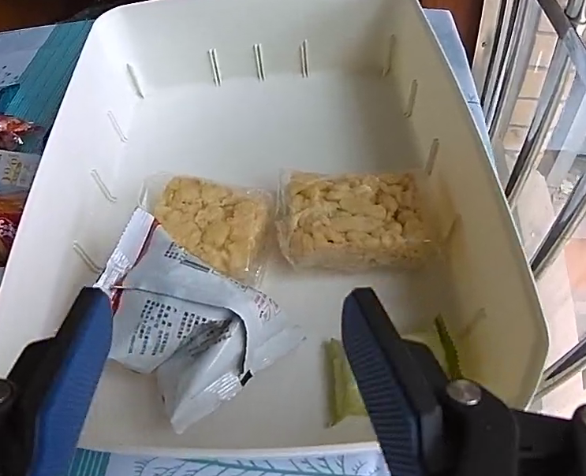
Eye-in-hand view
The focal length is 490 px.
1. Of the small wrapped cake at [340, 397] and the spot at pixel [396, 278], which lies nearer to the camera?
The small wrapped cake at [340, 397].
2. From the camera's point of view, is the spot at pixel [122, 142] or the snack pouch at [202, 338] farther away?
The spot at pixel [122, 142].
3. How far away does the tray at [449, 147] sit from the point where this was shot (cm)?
28.1 centimetres.
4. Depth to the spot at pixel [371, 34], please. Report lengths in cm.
36.5 centimetres.
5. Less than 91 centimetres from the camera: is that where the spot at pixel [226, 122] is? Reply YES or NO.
YES.
